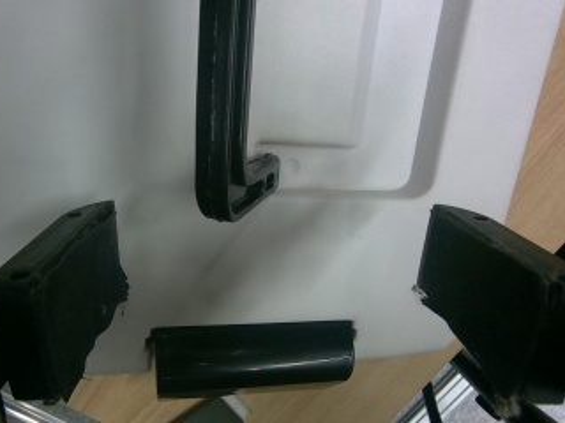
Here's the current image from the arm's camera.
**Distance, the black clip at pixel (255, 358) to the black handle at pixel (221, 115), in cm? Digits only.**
9

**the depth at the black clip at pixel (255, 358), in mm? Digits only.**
131

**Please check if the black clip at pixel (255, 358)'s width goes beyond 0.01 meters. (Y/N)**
Y.

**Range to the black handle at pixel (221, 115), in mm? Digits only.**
69

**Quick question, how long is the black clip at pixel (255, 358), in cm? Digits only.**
7

